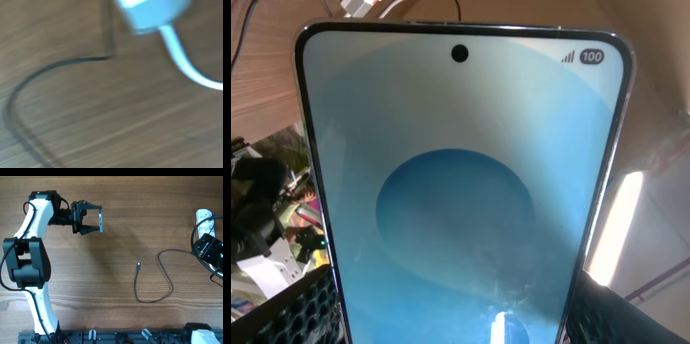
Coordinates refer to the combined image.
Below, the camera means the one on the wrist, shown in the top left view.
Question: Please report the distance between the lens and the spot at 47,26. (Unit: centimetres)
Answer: It's 37.5 centimetres away.

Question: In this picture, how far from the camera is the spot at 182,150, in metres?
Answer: Maybe 0.356 metres.

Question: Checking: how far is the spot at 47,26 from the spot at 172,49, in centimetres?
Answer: Roughly 15.5 centimetres in a straight line.

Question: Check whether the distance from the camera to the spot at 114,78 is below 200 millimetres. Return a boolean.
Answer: False

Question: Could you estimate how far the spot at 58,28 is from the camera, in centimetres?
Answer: 37.4 centimetres or so.

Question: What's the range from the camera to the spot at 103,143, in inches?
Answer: Maybe 14.1 inches.

